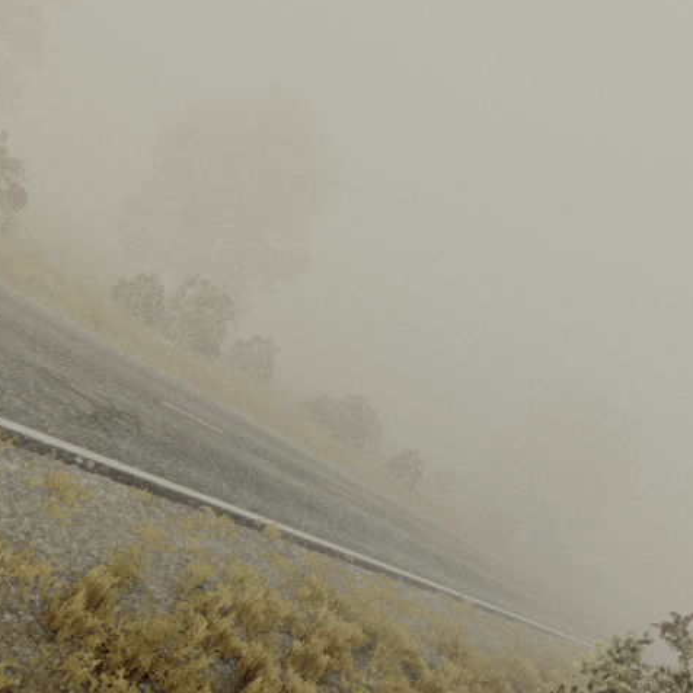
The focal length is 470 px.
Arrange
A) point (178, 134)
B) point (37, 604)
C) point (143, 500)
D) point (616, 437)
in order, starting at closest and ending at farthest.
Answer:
1. point (37, 604)
2. point (143, 500)
3. point (178, 134)
4. point (616, 437)

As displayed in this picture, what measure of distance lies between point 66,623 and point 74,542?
121cm

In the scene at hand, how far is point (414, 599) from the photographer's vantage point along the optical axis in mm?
9846

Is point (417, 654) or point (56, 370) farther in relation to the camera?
point (56, 370)

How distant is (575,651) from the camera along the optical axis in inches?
691

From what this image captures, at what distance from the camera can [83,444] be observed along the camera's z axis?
19.9 ft

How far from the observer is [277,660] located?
4.85 m

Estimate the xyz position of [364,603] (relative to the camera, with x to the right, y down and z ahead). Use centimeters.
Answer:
(30, 449, 774)

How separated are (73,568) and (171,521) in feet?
6.75

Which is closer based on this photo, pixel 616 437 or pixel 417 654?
pixel 417 654

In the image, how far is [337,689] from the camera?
5118 millimetres

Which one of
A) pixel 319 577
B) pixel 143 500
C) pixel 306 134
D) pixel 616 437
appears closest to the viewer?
pixel 143 500

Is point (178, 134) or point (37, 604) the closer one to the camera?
point (37, 604)

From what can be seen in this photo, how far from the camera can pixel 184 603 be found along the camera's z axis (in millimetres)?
4603

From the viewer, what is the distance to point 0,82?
29.7 meters

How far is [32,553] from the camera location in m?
3.81

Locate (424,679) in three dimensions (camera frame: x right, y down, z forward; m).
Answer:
(1.10, 4.77, 6.32)

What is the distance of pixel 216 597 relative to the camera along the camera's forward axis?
5.16 metres

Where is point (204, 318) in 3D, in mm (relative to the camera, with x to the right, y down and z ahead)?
(-7005, -1298, 22573)
